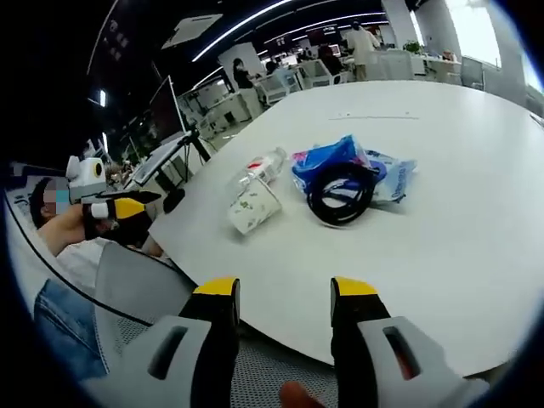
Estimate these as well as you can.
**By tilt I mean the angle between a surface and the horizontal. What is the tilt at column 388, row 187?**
16°

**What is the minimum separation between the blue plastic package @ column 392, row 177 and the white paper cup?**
0.04 m

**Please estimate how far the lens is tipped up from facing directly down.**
51°

